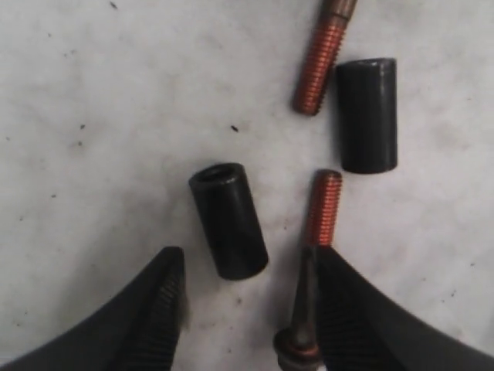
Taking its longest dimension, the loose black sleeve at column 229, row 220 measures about 1.5 inches.
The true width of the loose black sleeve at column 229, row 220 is 0.7 inches.
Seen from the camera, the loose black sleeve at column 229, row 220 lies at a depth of 4.7 inches.
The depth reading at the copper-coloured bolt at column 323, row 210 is 5.2 inches.
